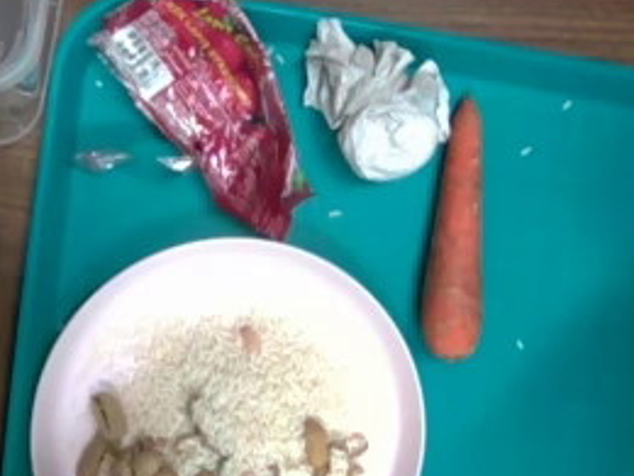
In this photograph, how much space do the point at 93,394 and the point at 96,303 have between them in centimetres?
4.5

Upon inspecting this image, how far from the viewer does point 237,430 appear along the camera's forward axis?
369 millimetres

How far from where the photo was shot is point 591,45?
1.435ft

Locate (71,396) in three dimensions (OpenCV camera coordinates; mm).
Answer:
(-115, 75, 360)

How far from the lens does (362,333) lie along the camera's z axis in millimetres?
387

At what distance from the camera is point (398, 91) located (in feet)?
1.25

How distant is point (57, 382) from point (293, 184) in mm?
146

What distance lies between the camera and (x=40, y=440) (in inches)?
13.82

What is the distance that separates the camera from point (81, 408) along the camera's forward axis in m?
0.36

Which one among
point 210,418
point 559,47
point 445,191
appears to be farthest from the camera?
point 559,47

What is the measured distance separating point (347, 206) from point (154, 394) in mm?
132

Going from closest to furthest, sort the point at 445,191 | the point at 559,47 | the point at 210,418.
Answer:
the point at 210,418 < the point at 445,191 < the point at 559,47

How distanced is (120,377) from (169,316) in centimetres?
3.7

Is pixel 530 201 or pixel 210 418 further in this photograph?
pixel 530 201

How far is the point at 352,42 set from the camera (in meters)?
0.40

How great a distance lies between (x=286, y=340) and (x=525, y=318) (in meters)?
0.13

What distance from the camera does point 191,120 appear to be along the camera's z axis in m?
0.37

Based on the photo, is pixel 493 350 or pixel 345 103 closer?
pixel 345 103

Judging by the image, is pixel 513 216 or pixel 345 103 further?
pixel 513 216

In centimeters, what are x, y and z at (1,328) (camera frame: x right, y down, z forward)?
(-15.0, 4.3, 36.2)

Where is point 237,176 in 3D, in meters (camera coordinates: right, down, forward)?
(-0.038, -0.028, 0.374)

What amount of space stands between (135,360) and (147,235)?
60 millimetres

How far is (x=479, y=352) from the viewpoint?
1.358 feet
